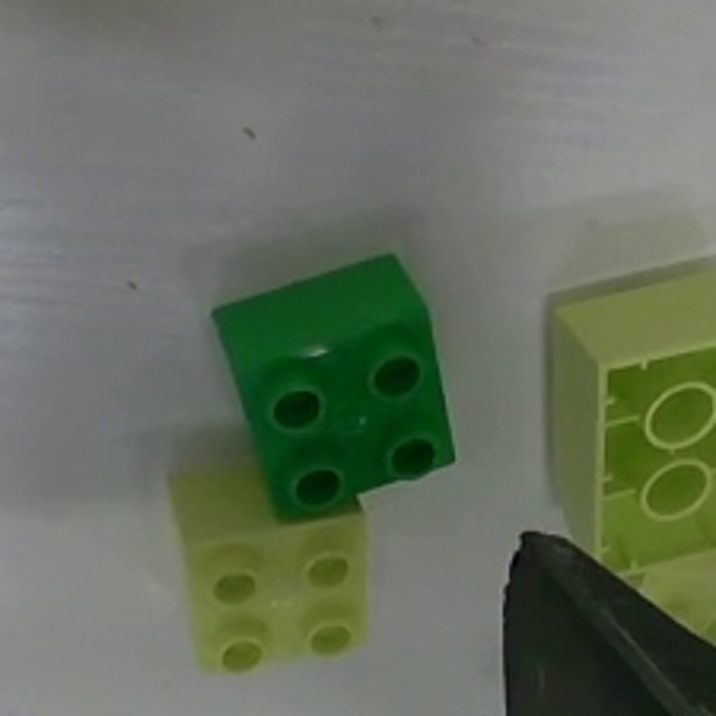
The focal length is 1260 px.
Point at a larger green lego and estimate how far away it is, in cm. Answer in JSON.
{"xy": [660, 364], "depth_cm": 20.0}
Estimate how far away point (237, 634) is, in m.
0.216
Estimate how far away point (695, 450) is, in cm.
21.0
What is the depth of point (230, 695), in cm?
25.6
